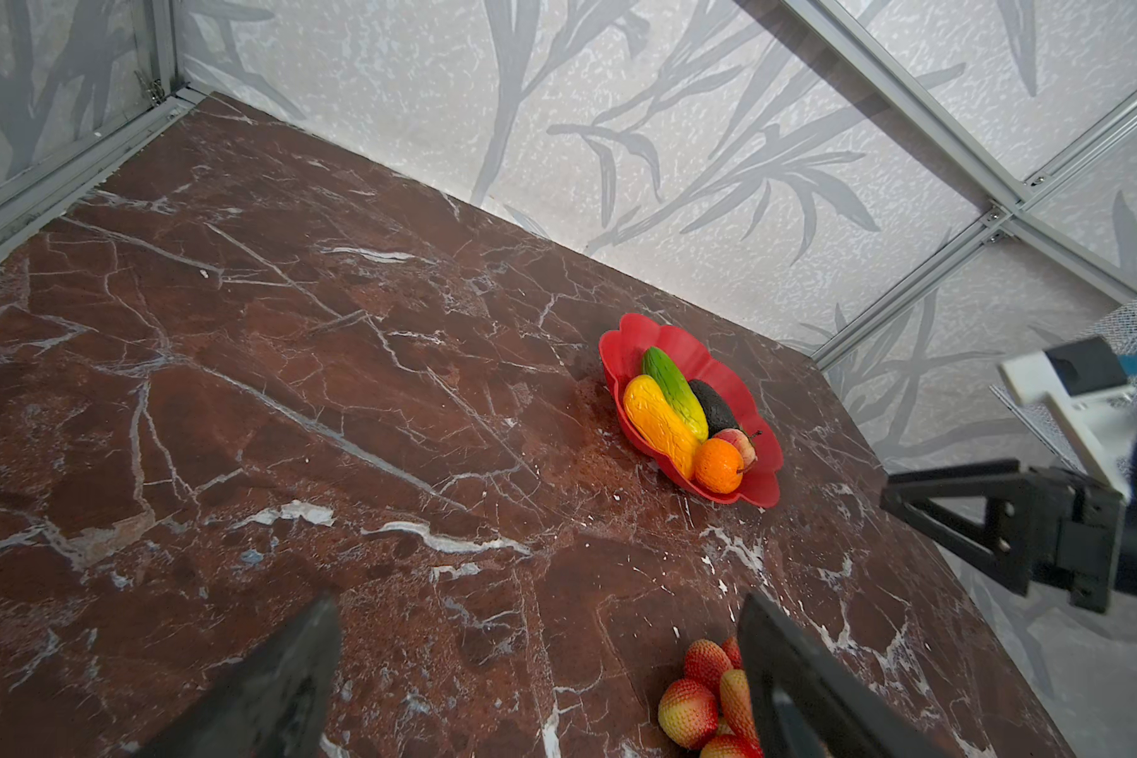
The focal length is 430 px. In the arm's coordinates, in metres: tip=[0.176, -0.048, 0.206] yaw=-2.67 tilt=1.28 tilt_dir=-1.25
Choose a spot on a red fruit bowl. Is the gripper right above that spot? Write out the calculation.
Red fruit bowl: at (622, 345)
Going straight down, the gripper lands at: (353, 744)
Error right in the picture ≈ 0.207 m
Error up in the picture ≈ 0.359 m
Picture right, in the arm's axes = (cos(yaw), sin(yaw)) = (cos(-2.67), sin(-2.67)) = (-0.891, -0.454)
Picture up, in the arm's axes = (-sin(yaw), cos(yaw)) = (0.454, -0.891)
Move = error right × picture right + error up × picture up = 0.207 × (-0.891, -0.454) + 0.359 × (0.454, -0.891) = (-0.021, -0.414) m
Target = tip + move = (0.176, -0.048) + (-0.021, -0.414) = (0.155, -0.462) m
Length of the move = √((-0.021)² + (-0.414)²) = 0.415 m
Lined up (within 0.02 m)? 0.415 ≥ 0.02, so no
